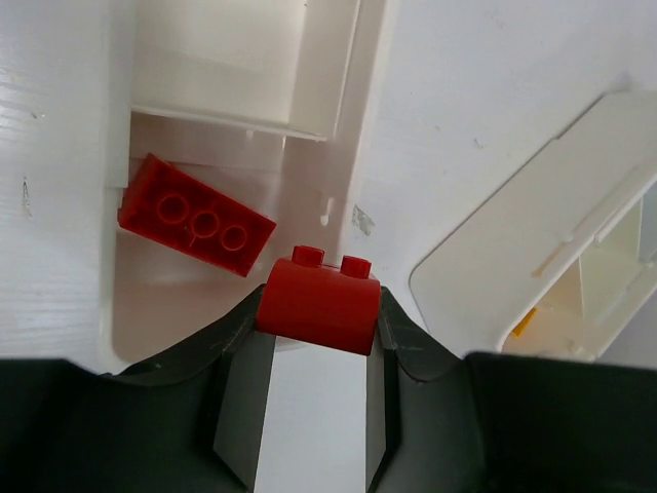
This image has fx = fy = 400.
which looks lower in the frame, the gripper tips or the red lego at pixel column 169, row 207 The gripper tips.
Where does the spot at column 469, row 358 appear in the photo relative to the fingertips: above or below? Below.
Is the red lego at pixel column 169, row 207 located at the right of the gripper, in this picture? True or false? False.
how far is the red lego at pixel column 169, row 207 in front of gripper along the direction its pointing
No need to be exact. Approx. 4 cm.
